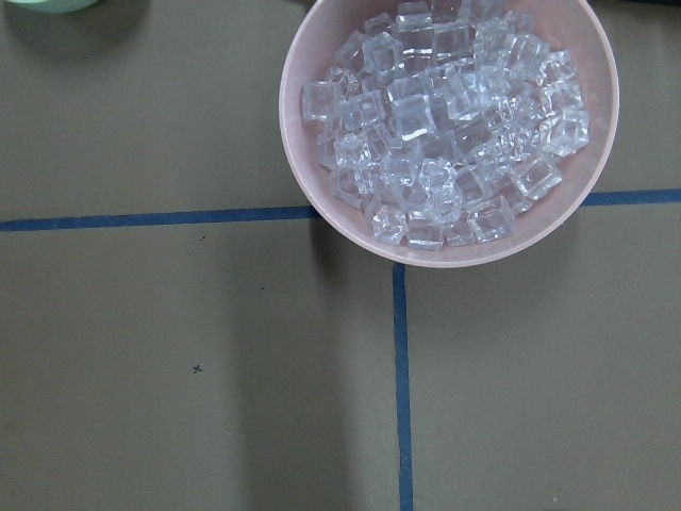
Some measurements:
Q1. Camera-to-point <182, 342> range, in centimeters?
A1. 40.7cm

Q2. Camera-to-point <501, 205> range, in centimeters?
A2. 33.1cm

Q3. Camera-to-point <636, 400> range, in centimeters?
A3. 37.3cm

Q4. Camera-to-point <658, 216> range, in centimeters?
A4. 37.6cm

